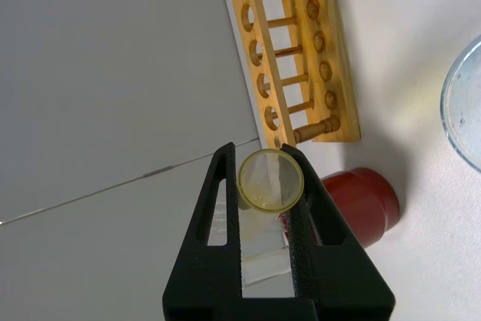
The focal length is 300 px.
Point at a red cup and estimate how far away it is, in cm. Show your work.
Position in the image: (362, 193)
Edge pixels: (348, 171), (385, 231)
Apparent size = sqrt((385 - 348)^2 + (231 - 171)^2) = 70 px
Real size: about 6.4 cm
Distance = focal length * real size / apparent size = 300 * 6.4 / 70 = 27.4 cm
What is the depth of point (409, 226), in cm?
28.0
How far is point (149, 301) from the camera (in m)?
0.456
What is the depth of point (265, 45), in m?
0.245
